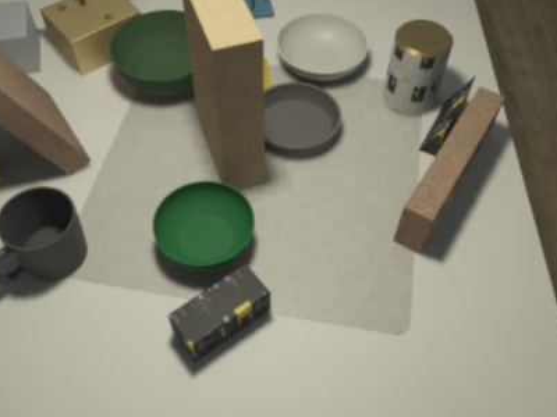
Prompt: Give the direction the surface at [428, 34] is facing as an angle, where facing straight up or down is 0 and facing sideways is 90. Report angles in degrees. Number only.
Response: 0

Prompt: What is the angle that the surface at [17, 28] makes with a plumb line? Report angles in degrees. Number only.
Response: 90

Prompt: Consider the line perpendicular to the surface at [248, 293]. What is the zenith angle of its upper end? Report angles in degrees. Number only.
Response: 0

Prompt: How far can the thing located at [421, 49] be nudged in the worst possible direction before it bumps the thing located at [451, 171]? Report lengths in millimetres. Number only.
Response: 50

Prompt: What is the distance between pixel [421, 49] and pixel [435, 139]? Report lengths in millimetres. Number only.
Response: 115

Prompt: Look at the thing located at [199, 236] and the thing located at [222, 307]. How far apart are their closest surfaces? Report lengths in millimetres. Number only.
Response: 16

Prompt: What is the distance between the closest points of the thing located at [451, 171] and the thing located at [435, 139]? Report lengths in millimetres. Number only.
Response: 8

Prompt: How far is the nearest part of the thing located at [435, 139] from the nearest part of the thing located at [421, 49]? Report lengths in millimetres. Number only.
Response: 12

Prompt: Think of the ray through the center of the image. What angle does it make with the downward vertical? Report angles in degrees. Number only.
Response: 35

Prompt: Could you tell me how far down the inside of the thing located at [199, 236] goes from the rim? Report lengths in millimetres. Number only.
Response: 35

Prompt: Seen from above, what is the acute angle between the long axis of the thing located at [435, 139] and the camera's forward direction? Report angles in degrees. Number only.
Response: 28

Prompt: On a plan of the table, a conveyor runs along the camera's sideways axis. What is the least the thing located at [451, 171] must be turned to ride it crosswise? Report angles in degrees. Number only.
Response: 31

